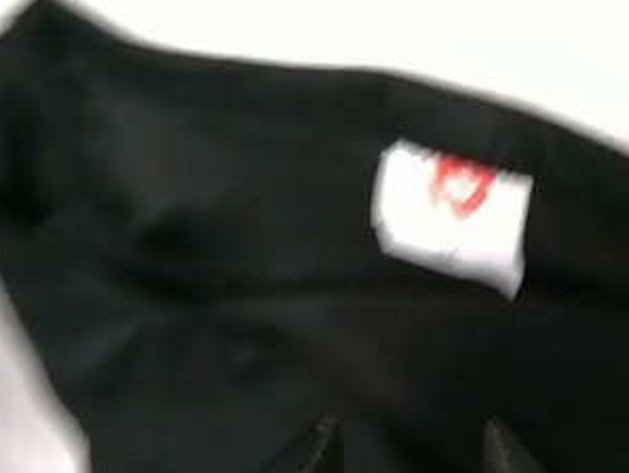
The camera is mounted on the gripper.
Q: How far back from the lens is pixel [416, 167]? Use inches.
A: Estimated at 6.4 inches.
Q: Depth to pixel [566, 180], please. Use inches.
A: It's roughly 5.8 inches from the lens.
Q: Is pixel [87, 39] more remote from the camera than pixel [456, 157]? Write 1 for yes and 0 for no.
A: 1
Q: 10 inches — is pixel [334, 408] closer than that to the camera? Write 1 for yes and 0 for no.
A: 1
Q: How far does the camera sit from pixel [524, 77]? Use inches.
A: Depth: 5.7 inches.
